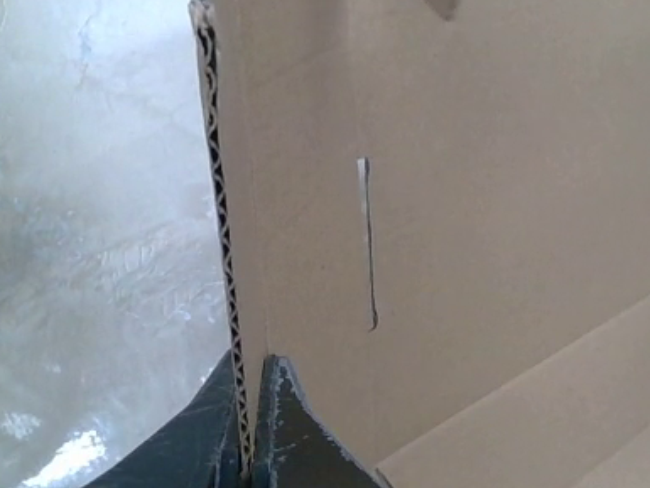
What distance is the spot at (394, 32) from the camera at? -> 18.2 centimeters
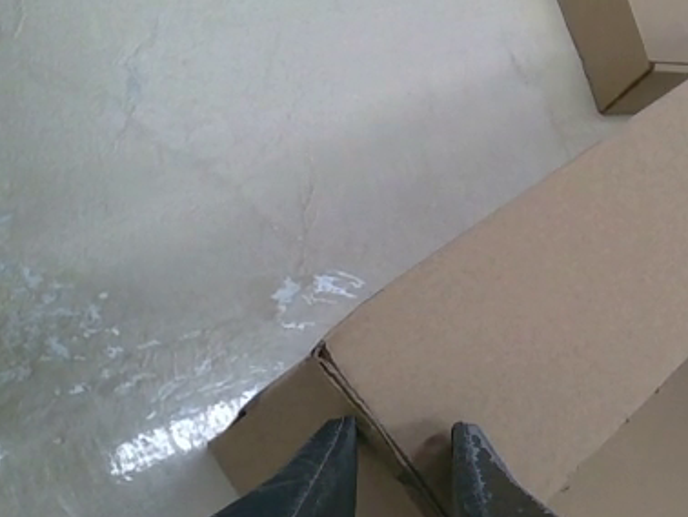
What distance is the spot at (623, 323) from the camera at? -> 17.2 centimeters
